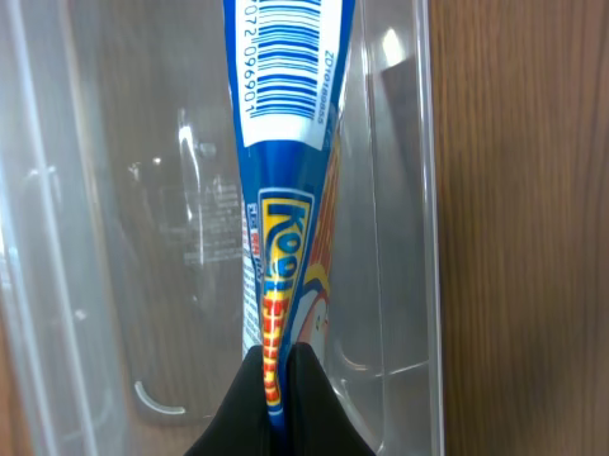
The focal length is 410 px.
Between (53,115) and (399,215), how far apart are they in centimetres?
19.3

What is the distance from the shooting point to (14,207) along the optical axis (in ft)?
0.60

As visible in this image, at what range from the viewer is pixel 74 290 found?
0.645 ft

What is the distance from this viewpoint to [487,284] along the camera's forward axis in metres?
0.28

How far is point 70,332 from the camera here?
0.650 feet

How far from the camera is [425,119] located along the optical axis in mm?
251

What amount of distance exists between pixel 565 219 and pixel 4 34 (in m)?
0.35

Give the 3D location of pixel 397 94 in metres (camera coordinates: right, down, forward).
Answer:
(0.054, -0.078, 0.243)

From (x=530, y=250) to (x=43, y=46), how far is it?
1.022 ft

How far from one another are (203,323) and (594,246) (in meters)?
0.28

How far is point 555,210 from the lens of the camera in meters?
0.29

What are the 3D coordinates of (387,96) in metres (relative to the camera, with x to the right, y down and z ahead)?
(0.048, -0.076, 0.241)

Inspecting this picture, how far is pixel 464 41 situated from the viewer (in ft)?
0.83

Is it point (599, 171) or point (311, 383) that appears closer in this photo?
point (311, 383)

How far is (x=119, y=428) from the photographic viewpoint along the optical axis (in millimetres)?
211

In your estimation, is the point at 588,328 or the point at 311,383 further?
the point at 588,328

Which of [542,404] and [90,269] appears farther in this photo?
[542,404]

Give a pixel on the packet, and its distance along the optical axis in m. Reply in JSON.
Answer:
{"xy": [284, 139], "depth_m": 0.083}
